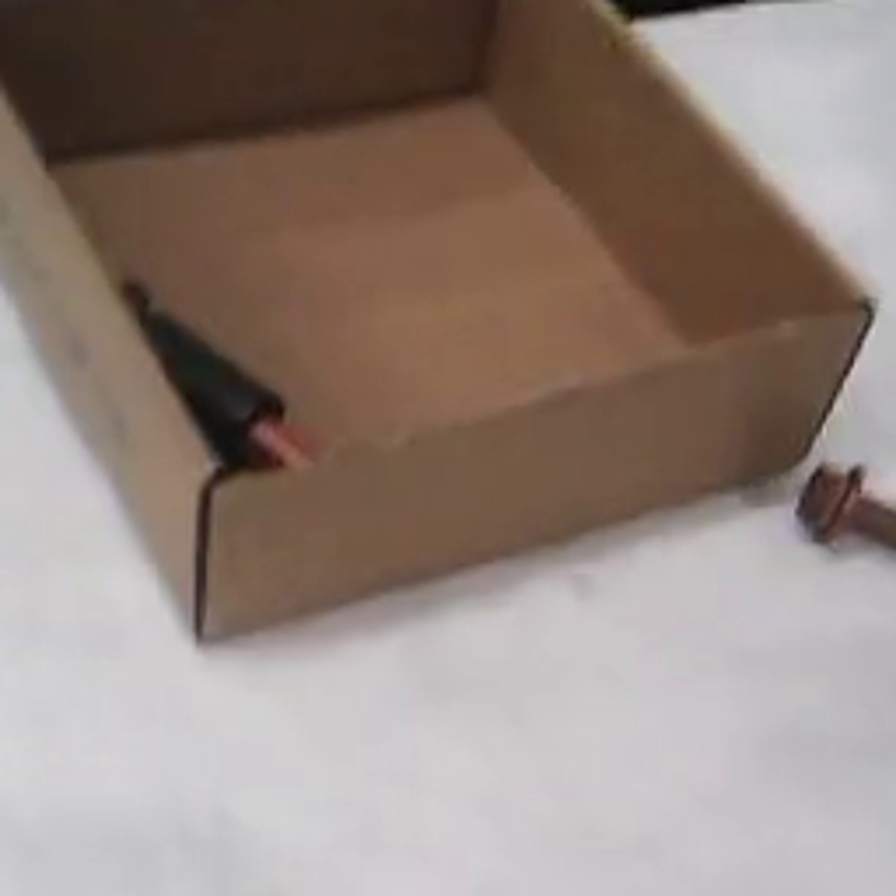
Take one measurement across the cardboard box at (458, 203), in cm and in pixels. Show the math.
True span ≈ 15.3 cm
Edges: (34, 327), (716, 128)
Apparent span = √((716 - 34)² + (327 - 128)²) = 710 px
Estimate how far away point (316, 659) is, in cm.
34.0
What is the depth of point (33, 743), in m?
0.318
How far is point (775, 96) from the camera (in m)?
0.480
